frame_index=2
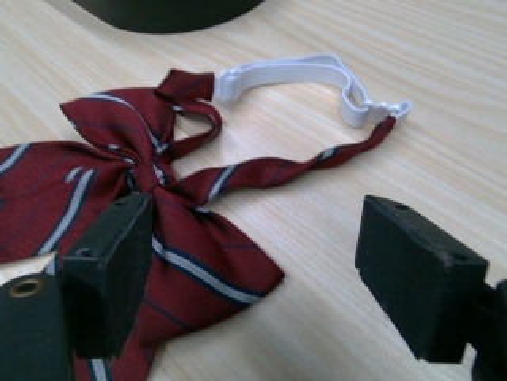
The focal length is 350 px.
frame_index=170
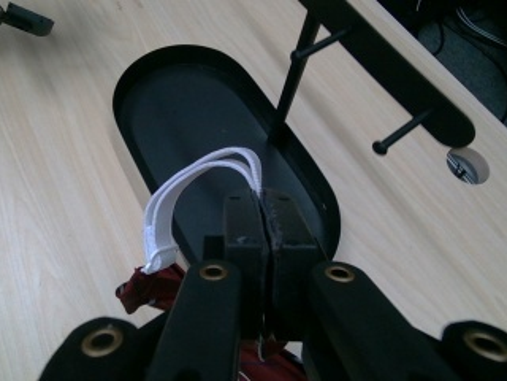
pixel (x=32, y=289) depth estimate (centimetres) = 28.8
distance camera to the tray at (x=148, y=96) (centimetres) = 39.0
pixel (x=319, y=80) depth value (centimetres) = 43.8
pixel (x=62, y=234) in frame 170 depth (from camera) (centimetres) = 31.3
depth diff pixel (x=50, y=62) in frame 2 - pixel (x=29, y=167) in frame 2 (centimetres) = 4.9
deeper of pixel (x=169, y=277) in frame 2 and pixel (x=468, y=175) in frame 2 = pixel (x=468, y=175) in frame 2
